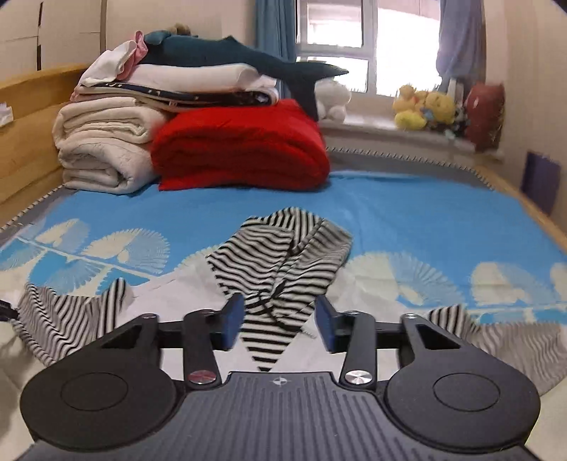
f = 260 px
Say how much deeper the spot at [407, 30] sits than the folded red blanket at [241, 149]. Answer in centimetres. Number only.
56.9
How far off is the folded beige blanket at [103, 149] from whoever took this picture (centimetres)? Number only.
73.6
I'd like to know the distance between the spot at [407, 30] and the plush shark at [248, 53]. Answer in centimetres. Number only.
140.3
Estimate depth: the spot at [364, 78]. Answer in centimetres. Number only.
161.3
